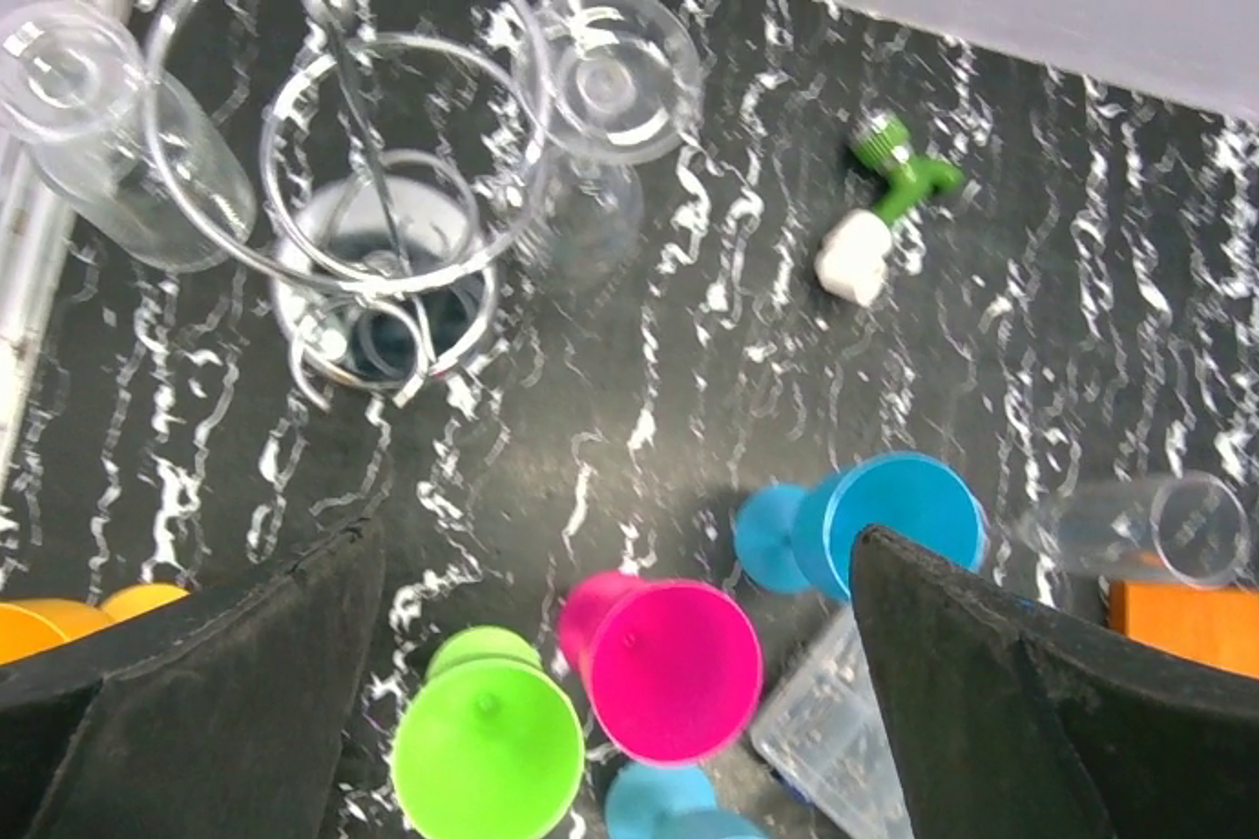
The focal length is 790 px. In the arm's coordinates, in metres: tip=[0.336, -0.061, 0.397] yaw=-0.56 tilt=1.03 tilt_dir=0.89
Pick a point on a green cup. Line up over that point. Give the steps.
Green cup: at (488, 743)
Going straight down, the gripper lands at: (510, 552)
Offset right in the image ~ -0.016 m
Offset up in the image ~ -0.087 m
Image right, in the arm's axes = (cos(yaw), sin(yaw)) = (cos(-0.56), sin(-0.56)) = (0.847, -0.531)
Image up, in the arm's axes = (-sin(yaw), cos(yaw)) = (0.531, 0.847)
Move = offset right * image right + offset up * image up = -0.016 * (0.847, -0.531) + (-0.087) * (0.531, 0.847) = (-0.060, -0.065) m
Goal = tip + move = (0.336, -0.061) + (-0.060, -0.065) = (0.276, -0.126) m
Distance to move = sqrt((-0.060)**2 + (-0.065)**2) = 0.088 m
Already lined up (within 0.02 m)? 0.088 >= 0.02, so no
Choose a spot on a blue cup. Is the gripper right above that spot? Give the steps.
Blue cup: at (900, 491)
Going straight down, the gripper lands at: (510, 552)
Offset right in the image ~ 0.206 m
Offset up in the image ~ 0.033 m
Image right, in the arm's axes = (cos(yaw), sin(yaw)) = (cos(-0.56), sin(-0.56)) = (0.847, -0.531)
Image up, in the arm's axes = (-sin(yaw), cos(yaw)) = (0.531, 0.847)
Move = offset right * image right + offset up * image up = 0.206 * (0.847, -0.531) + 0.033 * (0.531, 0.847) = (0.192, -0.081) m
Goal = tip + move = (0.336, -0.061) + (0.192, -0.081) = (0.528, -0.142) m
Distance to move = sqrt(0.192**2 + (-0.081)**2) = 0.208 m
Lined up (within 0.02 m)? 0.208 >= 0.02, so no
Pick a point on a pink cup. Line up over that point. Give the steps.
Pink cup: at (659, 639)
Going straight down, the gripper lands at: (510, 552)
Offset right in the image ~ 0.082 m
Offset up in the image ~ -0.049 m
Image right, in the arm's axes = (cos(yaw), sin(yaw)) = (cos(-0.56), sin(-0.56)) = (0.847, -0.531)
Image up, in the arm's axes = (-sin(yaw), cos(yaw)) = (0.531, 0.847)
Move = offset right * image right + offset up * image up = 0.082 * (0.847, -0.531) + (-0.049) * (0.531, 0.847) = (0.043, -0.085) m
Goal = tip + move = (0.336, -0.061) + (0.043, -0.085) = (0.379, -0.146) m
Distance to move = sqrt(0.043**2 + (-0.085)**2) = 0.095 m
Already lined up (within 0.02 m)? 0.095 >= 0.02, so no
